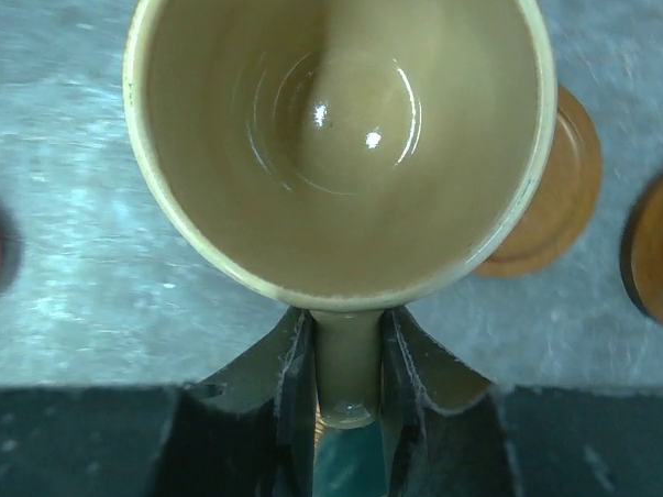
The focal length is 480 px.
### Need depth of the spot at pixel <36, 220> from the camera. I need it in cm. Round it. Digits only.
24

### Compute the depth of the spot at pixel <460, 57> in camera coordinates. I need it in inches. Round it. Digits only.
5

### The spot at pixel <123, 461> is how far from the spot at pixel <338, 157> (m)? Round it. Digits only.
0.13

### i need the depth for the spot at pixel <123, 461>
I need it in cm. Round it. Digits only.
3

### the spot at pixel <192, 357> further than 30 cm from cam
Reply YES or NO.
NO

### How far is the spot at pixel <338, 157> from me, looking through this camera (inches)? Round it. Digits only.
6

